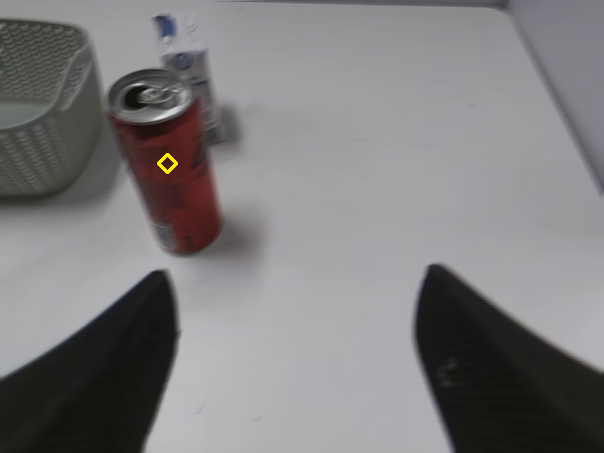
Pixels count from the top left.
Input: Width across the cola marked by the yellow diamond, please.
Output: 2.0 inches
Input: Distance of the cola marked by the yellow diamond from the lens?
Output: 11.3 inches
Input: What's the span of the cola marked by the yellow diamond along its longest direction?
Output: 5.6 inches
